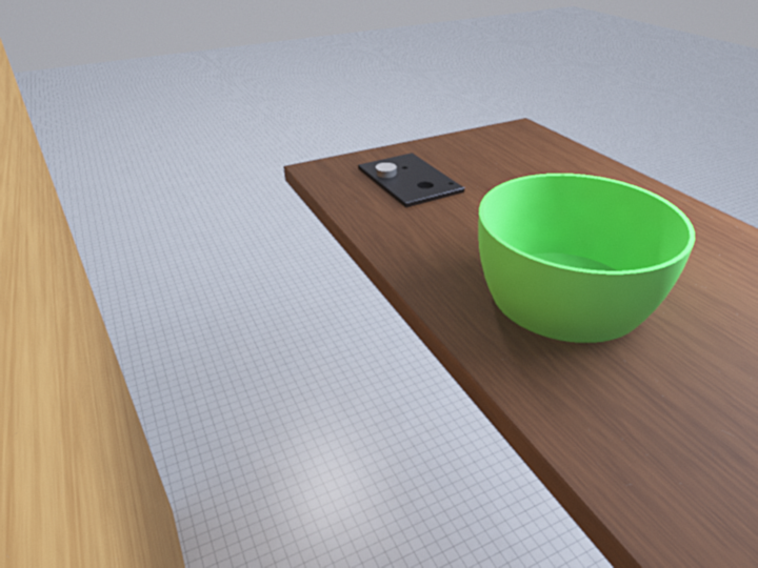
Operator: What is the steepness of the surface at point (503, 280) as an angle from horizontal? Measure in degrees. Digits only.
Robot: 80
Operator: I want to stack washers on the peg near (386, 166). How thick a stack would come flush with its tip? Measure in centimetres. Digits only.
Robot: 1.1
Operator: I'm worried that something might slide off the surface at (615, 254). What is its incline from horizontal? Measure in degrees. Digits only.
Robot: 69
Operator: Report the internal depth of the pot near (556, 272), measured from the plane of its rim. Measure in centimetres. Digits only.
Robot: 9.9
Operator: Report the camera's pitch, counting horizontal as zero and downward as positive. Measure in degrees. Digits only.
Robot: 35
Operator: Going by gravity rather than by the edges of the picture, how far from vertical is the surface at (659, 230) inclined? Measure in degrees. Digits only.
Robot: 7
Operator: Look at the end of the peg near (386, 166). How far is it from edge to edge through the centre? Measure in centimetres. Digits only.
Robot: 3.3
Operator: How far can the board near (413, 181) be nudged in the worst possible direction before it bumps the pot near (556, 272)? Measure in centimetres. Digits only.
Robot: 18.0
